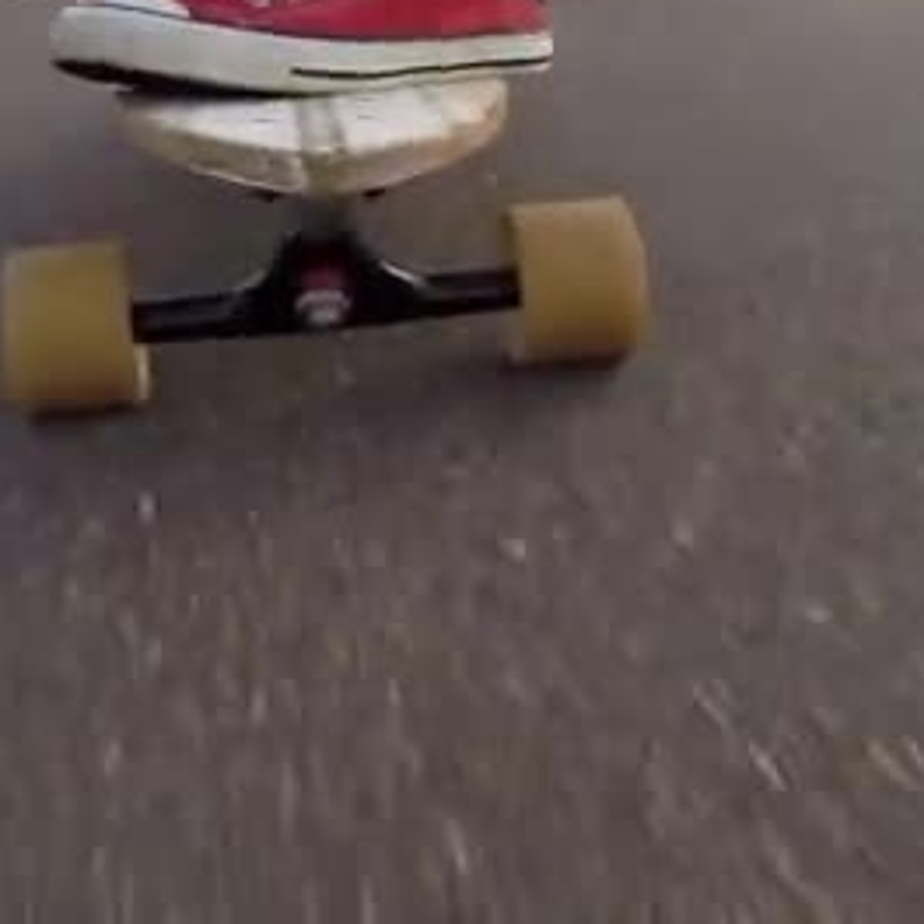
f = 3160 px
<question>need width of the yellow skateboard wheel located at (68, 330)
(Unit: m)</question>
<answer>0.06</answer>
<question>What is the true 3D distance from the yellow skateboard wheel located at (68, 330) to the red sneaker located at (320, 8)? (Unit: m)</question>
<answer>0.19</answer>
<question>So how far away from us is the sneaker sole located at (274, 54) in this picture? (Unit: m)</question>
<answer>1.40</answer>
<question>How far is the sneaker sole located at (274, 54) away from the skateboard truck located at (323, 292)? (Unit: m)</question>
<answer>0.11</answer>
